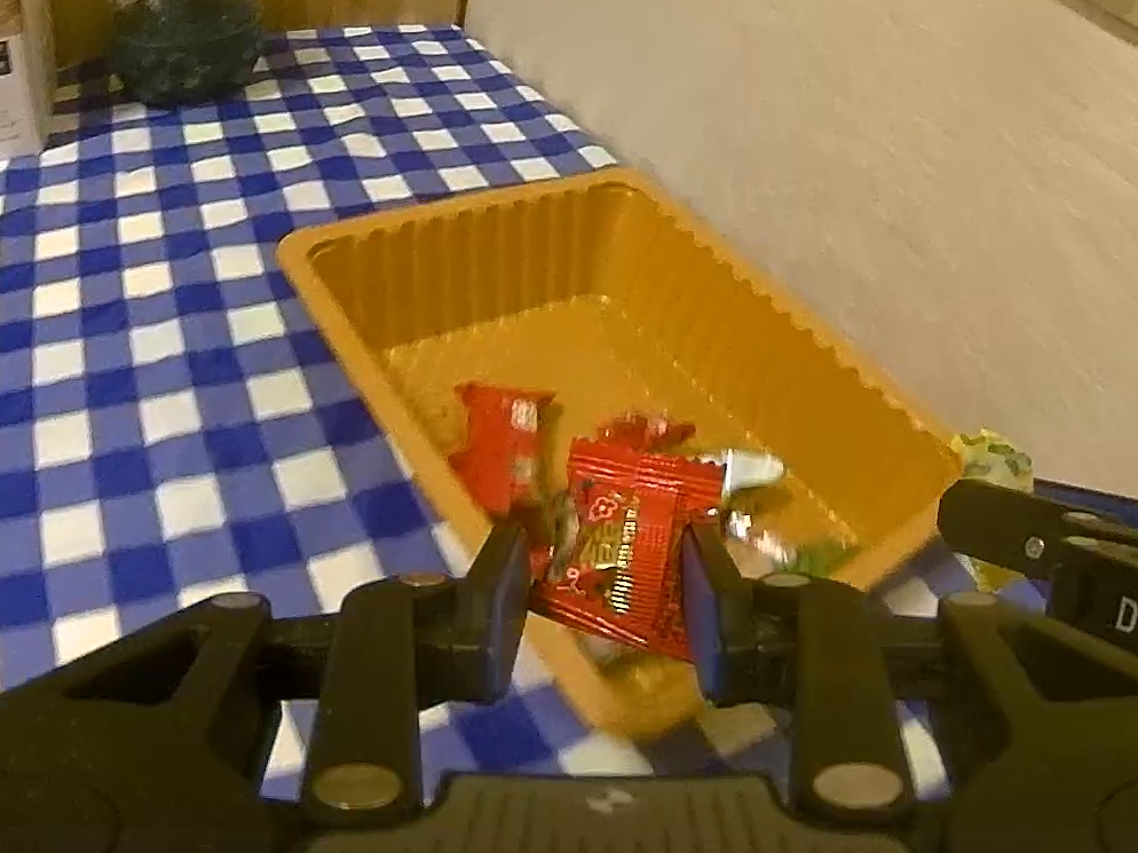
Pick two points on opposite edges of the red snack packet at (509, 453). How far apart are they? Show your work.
Actual size ~ 3.0 cm
Opposite edges: (464, 447), (540, 457)
Size in pixels = sqrt((540 - 464)**2 + (457 - 447)**2) = 77 px
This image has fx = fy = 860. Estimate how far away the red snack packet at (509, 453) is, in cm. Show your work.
Depth = focal length * actual size / size in pixels = 860 * 3.0 / 77 = 33.5 cm
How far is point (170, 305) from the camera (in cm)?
41.9
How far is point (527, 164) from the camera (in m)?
0.600
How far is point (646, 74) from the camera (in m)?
0.590
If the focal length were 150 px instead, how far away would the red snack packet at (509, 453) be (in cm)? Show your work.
Depth = focal length * actual size / size in pixels = 150 * 3.0 / 77 = 5.8 cm
